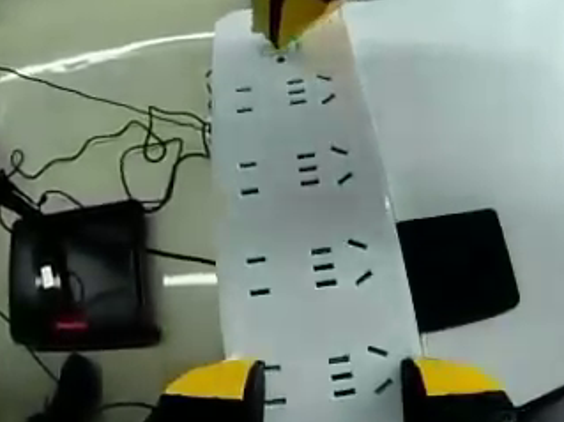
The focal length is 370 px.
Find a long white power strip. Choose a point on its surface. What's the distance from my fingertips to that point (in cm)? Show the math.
Where the fingertips would meet: at (319, 332), depth ~ 12.4 cm
Long white power strip: at (310, 233), depth ~ 14.4 cm
Forward = object depth - fingertip depth = 14.4 - 12.4 = 2.0 cm
Right of the fingertips ~ -0.4 cm
Down from the fingertips ~ -3.3 cm
Straight-line distance = sqrt(forward**2 + right**2 + down**2) = sqrt(2.0**2 + (-0.4)**2 + (-3.3)**2) = 3.9 cm
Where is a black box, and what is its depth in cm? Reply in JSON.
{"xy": [82, 279], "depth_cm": 76.1}
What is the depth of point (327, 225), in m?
0.146
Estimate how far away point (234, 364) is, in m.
0.104
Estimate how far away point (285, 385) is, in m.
0.120
